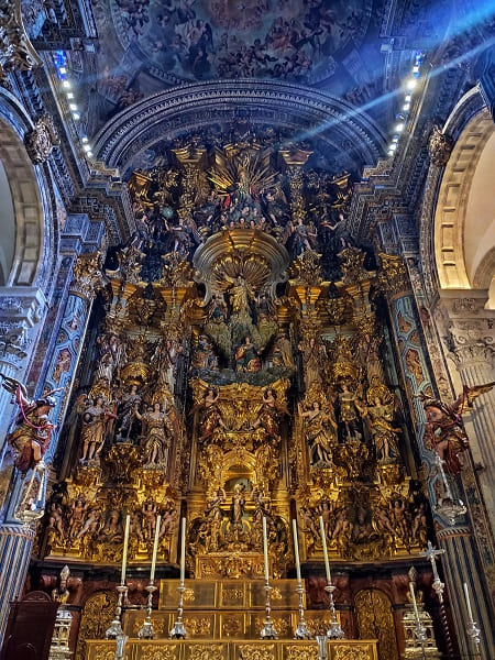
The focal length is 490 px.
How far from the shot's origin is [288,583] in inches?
317

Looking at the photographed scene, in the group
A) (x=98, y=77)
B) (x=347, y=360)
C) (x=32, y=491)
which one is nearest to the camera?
(x=32, y=491)

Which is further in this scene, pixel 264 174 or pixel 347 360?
pixel 264 174

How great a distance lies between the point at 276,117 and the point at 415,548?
13.4 meters

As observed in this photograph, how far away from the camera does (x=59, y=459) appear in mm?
9492

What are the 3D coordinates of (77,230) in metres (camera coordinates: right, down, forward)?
(-3.98, -2.33, 11.48)

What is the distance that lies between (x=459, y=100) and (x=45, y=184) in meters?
8.41

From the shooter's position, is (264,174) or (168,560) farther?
(264,174)

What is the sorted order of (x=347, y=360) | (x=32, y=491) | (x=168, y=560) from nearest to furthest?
(x=32, y=491) < (x=168, y=560) < (x=347, y=360)

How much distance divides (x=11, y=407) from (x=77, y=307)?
2802mm

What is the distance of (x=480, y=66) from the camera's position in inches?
254

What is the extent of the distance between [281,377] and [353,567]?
4.12 metres

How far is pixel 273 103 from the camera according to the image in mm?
16031

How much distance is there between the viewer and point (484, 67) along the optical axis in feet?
20.7

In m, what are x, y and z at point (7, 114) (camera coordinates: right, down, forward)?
(-4.32, -3.86, 8.82)

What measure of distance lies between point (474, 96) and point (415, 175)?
2703mm

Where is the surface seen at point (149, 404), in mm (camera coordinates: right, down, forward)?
(-2132, 1608, 10633)

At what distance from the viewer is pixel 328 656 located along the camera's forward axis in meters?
5.94

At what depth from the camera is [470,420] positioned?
27.0 feet

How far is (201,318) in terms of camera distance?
42.2 ft

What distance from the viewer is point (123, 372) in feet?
36.7

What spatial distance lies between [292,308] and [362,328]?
2007 mm
